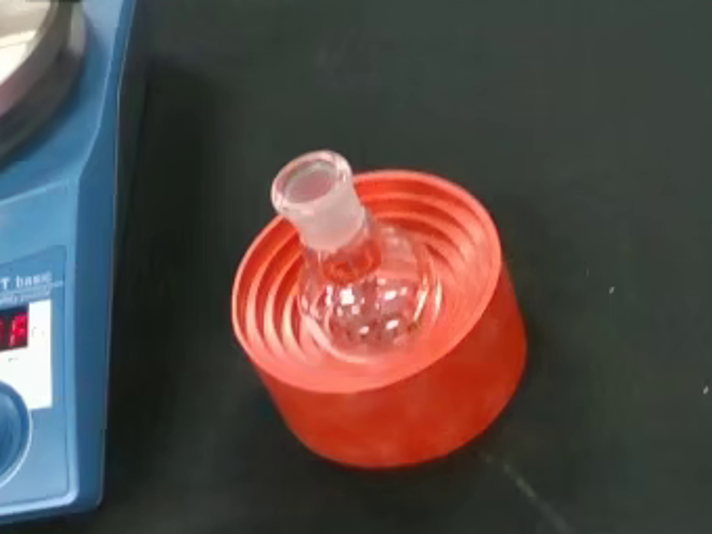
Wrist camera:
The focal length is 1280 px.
Which is farther from the spot the photo was taken from, the spot at pixel (239, 292) or the spot at pixel (323, 51)?
1: the spot at pixel (239, 292)
2: the spot at pixel (323, 51)
2: the spot at pixel (323, 51)
Distance, the spot at pixel (239, 292) to the spot at pixel (254, 453)?
1: 19.6 cm
2: 10.7 cm
3: 3.2 cm
4: 5.9 cm
4: 5.9 cm
Could you estimate how far the spot at pixel (34, 300) is from the camera?
1: 18.0 cm
2: 45.9 cm
3: 28.7 cm
2: 45.9 cm
Q: distance between the spot at pixel (344, 199) and the spot at pixel (323, 51)?
1: 20.1 cm
2: 40.7 cm
3: 82.2 cm
1: 20.1 cm
distance camera the spot at pixel (413, 91)
1: 54.9 cm
2: 114.1 cm
1: 54.9 cm
From the camera, how far is the spot at pixel (344, 199)?
1: 173.7 cm
2: 39.6 cm
3: 363.6 cm
4: 82.9 cm
2: 39.6 cm
What distance is the spot at pixel (254, 453) from the camera at?
1: 14.8 cm
2: 45.2 cm
3: 79.2 cm
4: 25.9 cm
2: 45.2 cm
Estimate how far the spot at pixel (413, 91) lies from the spot at pixel (461, 135) in the physical scene.
1: 3.8 cm
2: 7.0 cm
1: 3.8 cm
